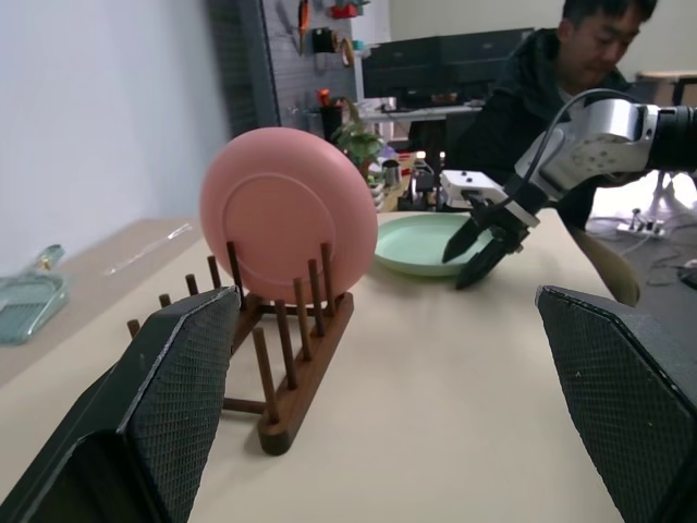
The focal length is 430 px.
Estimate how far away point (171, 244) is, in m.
0.711
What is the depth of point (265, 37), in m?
1.094
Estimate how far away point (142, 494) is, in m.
0.062
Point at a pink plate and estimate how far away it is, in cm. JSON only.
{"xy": [281, 195], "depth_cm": 39.3}
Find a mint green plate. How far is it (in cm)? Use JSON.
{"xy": [412, 242], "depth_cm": 62.6}
